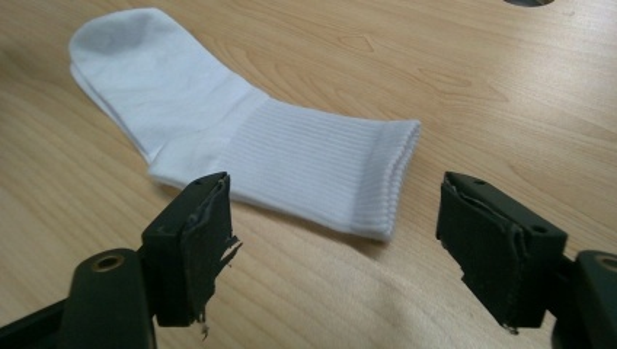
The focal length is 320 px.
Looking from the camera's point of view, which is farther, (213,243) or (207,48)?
(207,48)

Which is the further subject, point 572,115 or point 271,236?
point 572,115

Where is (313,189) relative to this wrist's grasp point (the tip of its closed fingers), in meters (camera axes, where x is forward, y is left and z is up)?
(0.057, 0.006, -0.002)

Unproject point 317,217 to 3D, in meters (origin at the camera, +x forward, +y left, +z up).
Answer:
(0.163, -0.005, -0.022)

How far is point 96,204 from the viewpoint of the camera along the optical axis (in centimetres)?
18.8

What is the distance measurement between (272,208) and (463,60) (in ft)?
0.57

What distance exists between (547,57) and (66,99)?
0.35 m

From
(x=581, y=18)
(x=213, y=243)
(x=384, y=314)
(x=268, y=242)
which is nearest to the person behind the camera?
(x=213, y=243)

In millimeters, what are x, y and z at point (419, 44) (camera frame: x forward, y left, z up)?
(239, -85, 98)

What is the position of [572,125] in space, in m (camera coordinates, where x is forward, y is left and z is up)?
(0.191, -0.161, 0.029)

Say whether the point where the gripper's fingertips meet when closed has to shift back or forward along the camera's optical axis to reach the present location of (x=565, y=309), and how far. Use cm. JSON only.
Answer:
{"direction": "back", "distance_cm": 4.7}

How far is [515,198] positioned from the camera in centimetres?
16.9

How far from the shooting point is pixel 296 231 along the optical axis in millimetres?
169

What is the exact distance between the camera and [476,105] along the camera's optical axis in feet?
0.67

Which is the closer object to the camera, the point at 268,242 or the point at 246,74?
the point at 268,242

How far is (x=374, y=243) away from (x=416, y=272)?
0.079ft

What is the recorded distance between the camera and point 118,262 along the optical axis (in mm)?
65

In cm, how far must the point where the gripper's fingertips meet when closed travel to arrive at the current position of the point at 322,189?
5.7

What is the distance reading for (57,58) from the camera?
0.27 m

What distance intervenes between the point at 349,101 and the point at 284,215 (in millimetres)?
93

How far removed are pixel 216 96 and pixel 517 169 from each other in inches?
7.47

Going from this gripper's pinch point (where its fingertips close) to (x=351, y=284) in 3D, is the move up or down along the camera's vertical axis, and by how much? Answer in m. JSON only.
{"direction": "down", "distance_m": 0.047}

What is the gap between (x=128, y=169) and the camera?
19.9 centimetres

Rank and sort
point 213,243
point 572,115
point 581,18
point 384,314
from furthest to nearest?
1. point 581,18
2. point 572,115
3. point 384,314
4. point 213,243

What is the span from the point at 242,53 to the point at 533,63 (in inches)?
8.37

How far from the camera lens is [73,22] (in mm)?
292

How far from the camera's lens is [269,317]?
148 mm
